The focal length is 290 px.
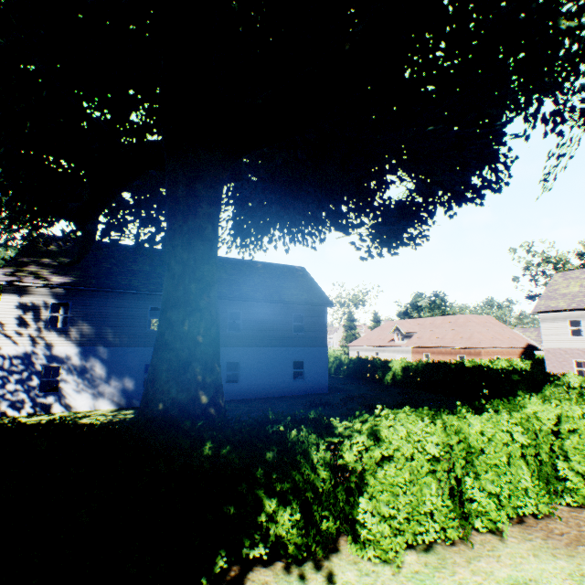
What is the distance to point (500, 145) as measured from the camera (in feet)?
36.3

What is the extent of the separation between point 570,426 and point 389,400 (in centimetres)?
1314

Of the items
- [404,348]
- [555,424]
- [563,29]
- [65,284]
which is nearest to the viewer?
[555,424]

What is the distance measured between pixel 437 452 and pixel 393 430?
34.9 inches

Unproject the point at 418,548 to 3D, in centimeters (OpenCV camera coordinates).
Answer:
(238, 485, 553)

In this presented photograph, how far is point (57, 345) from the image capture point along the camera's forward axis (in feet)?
53.4

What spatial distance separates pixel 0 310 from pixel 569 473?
2384cm

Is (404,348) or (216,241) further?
(404,348)

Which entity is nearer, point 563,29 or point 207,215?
point 207,215

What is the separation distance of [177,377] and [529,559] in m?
8.10

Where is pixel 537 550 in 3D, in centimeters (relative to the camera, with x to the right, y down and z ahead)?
(460, 486, 550)

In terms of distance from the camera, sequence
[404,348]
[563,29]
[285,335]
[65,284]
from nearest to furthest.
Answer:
[563,29] → [65,284] → [285,335] → [404,348]

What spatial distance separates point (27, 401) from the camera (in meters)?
15.4

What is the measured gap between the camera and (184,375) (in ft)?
25.6

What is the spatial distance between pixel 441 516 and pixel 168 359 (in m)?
6.94

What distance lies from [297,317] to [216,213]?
20.6 metres

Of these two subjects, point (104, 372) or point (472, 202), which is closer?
point (472, 202)

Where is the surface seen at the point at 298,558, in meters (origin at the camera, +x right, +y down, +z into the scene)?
(0.11, 4.78, 5.27)

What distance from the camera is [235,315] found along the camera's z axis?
30828 millimetres

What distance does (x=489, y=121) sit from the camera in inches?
504

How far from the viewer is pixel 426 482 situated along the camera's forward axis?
5504mm

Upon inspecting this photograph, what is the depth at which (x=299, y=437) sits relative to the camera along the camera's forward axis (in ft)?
18.4

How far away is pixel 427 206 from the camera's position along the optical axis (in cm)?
1247
